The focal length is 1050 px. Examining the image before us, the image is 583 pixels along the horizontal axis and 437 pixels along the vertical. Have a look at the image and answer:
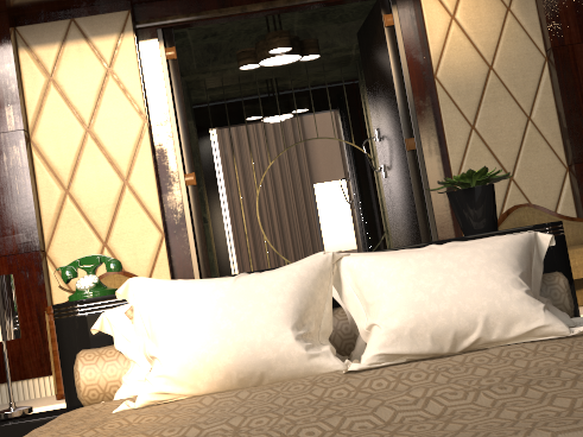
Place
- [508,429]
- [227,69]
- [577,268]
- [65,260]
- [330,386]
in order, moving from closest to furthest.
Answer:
[508,429] < [330,386] < [577,268] < [65,260] < [227,69]

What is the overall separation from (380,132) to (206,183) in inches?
63.6

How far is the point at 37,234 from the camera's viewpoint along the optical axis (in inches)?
205

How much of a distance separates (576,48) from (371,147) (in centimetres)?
221

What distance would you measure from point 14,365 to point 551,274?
3091 millimetres

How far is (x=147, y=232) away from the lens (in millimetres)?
5322

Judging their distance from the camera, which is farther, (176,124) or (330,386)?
(176,124)

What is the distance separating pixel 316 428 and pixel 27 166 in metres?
4.02

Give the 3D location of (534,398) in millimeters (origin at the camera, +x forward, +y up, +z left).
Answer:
(1503, -256, -346)

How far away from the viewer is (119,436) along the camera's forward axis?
1.83 meters

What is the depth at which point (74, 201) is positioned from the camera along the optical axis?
210 inches

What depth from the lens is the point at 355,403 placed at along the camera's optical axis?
169 cm

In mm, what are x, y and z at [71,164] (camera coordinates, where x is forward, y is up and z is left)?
(5336, 274, 1109)

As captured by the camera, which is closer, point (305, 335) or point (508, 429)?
point (508, 429)

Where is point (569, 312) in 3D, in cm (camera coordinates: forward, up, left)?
(290, -26, -77)

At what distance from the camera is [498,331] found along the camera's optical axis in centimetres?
234

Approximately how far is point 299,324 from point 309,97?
507 centimetres

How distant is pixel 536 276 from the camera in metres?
2.52

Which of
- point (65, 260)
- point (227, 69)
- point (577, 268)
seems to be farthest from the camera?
point (227, 69)

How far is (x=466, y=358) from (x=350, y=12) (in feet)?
16.3

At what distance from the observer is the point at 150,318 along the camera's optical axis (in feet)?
8.06

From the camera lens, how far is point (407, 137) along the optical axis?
557cm

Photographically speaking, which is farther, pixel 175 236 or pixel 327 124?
pixel 327 124
